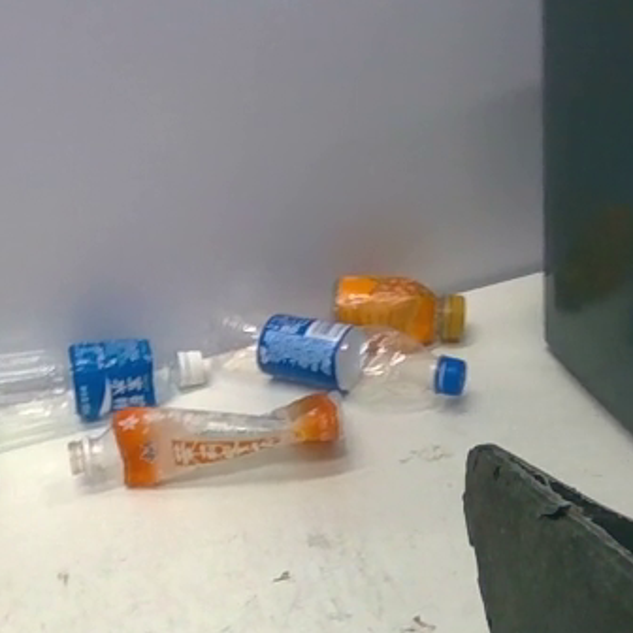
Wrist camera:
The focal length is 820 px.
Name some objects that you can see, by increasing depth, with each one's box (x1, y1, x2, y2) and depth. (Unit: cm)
orange plastic bottle: [68, 394, 341, 488], 61.4 cm
clear bottle blue label: [258, 315, 352, 390], 68.1 cm
clear bottle blue label: [70, 339, 156, 420], 68.7 cm
orange plastic bottle: [333, 275, 465, 345], 71.2 cm

